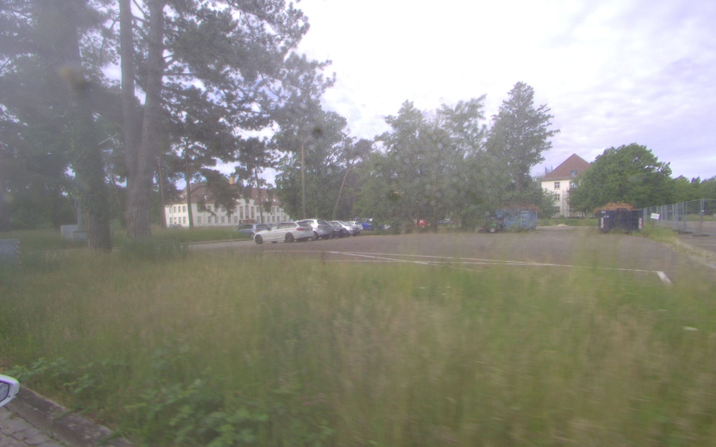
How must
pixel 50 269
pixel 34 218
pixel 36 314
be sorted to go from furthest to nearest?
1. pixel 34 218
2. pixel 50 269
3. pixel 36 314

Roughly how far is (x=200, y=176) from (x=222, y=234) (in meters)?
8.42

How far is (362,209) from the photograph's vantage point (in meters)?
34.4

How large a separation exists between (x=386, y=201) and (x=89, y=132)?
20.0m

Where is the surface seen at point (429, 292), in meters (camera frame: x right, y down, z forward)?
(0.96, 0.89, 5.16)

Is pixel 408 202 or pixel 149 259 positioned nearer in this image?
pixel 149 259

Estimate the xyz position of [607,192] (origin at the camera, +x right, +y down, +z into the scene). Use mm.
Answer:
(41048, -4887, 63265)

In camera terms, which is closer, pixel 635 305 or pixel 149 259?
pixel 635 305

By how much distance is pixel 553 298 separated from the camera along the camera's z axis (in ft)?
15.2

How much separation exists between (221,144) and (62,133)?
111ft

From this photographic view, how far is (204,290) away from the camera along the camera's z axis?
14.4 ft

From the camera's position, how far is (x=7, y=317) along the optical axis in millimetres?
5082

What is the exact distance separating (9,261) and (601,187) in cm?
8016

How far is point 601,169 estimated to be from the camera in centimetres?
6647

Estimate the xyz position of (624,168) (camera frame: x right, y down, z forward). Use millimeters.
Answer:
(45471, -9055, 65669)

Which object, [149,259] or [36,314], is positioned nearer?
[36,314]

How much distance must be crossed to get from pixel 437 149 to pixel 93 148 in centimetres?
2399

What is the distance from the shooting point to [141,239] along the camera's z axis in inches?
456

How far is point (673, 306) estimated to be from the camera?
3749 millimetres

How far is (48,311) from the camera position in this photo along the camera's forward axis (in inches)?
214

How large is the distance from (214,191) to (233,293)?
37.7 metres

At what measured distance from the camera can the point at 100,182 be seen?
45.3 ft

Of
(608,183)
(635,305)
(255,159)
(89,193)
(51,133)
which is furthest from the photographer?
(608,183)
